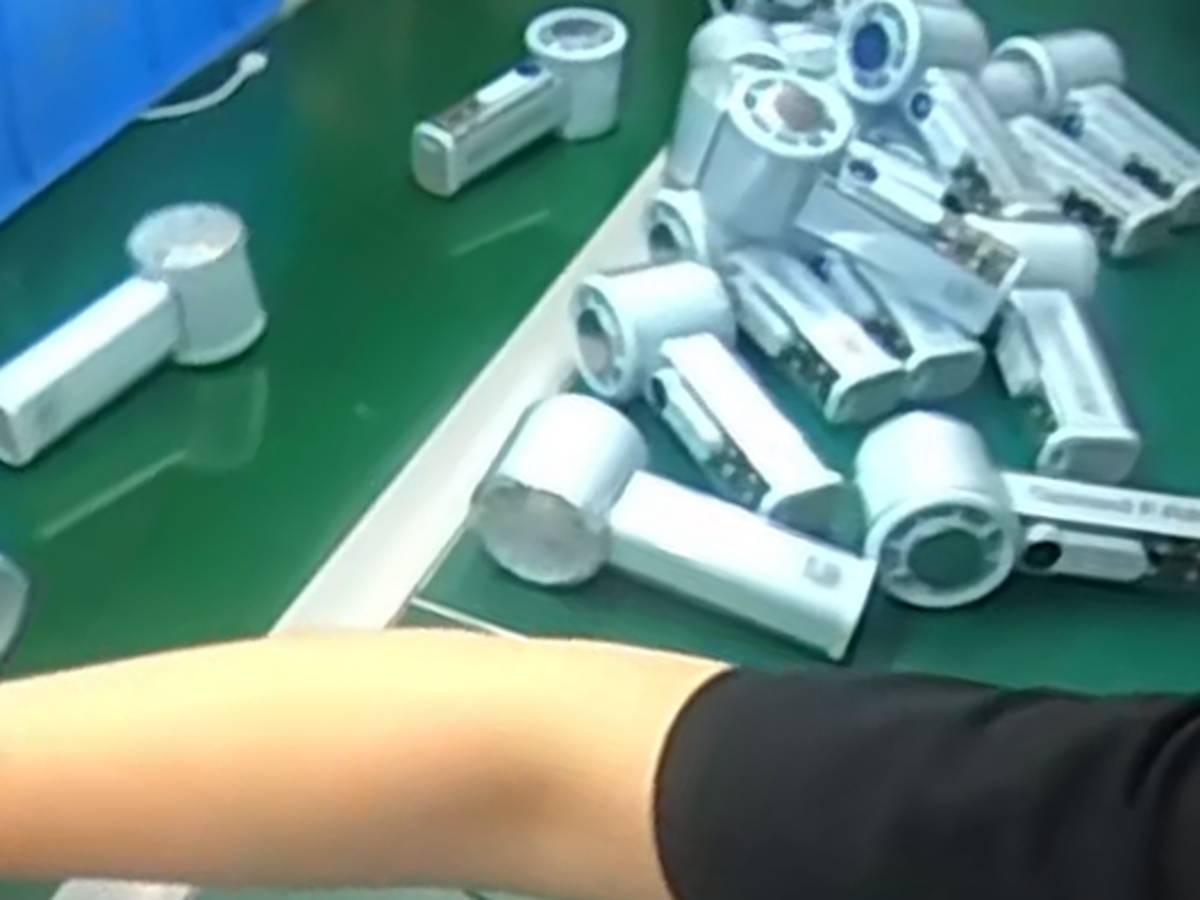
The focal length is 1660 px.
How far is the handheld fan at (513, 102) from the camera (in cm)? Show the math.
Endpoints: (410, 139), (625, 52)
Actual size ≈ 13.2 cm
Size in pixels = √((625 - 410)² + (139 - 52)²) = 232 px
Depth = focal length × actual size / size in pixels = 1660 × 13.2 / 232 = 94.4 cm
